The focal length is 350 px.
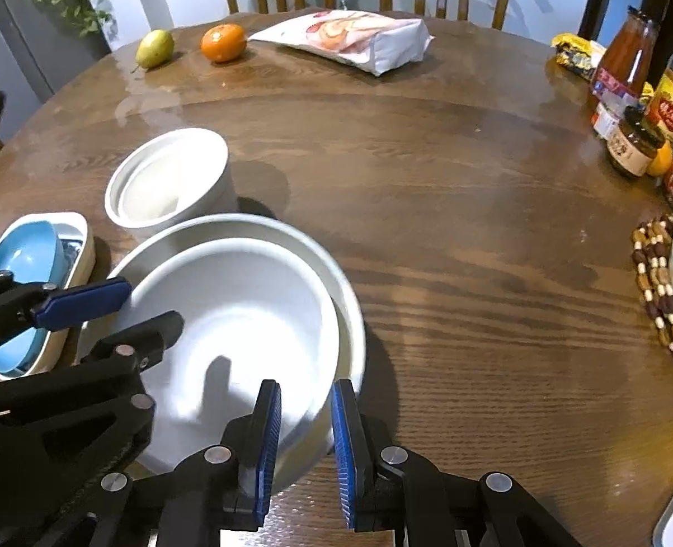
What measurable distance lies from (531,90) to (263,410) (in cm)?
47.5

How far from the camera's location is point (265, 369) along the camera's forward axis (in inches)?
6.52

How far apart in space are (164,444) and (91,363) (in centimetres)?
6.2

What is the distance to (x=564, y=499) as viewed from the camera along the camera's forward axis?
0.470 ft

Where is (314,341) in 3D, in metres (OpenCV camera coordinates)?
(-0.010, 0.030, 0.152)

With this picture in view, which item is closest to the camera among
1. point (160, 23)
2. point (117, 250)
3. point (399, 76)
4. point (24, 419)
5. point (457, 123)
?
point (24, 419)

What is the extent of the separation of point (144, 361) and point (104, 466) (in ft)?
0.204

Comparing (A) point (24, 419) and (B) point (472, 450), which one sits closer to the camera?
(A) point (24, 419)

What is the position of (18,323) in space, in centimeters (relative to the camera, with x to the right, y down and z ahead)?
(-13.4, 1.8, 9.8)

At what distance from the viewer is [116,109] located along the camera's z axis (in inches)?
13.84

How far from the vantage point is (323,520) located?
147 millimetres

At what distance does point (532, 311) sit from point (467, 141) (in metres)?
0.169

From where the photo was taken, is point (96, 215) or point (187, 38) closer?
point (96, 215)

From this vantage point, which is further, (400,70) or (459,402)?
(400,70)

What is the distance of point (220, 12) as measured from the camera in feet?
3.552

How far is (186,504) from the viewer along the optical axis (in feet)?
0.179

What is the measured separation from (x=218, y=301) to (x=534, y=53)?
2.048ft

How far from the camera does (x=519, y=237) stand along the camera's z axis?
235 mm

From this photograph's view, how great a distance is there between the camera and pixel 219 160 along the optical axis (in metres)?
0.193

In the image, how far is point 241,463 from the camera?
0.073 meters

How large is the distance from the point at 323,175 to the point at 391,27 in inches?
8.22

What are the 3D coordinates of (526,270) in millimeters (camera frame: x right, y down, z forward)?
(136, -4, 221)

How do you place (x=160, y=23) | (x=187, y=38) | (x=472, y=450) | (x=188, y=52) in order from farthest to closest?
(x=160, y=23)
(x=187, y=38)
(x=188, y=52)
(x=472, y=450)
